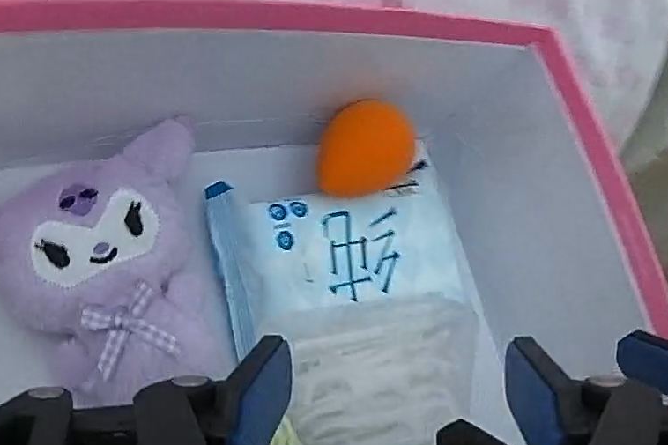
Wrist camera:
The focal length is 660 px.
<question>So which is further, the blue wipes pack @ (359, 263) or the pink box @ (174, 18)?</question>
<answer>The blue wipes pack, I'd say.</answer>
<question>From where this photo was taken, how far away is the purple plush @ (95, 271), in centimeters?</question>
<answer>It's roughly 21.0 cm from the lens.</answer>
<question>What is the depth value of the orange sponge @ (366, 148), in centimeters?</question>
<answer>Estimated at 27.8 cm.</answer>
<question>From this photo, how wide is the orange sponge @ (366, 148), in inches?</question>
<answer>Just about 1.7 in.</answer>
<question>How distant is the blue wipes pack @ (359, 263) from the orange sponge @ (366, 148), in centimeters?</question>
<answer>5.0 cm or so.</answer>
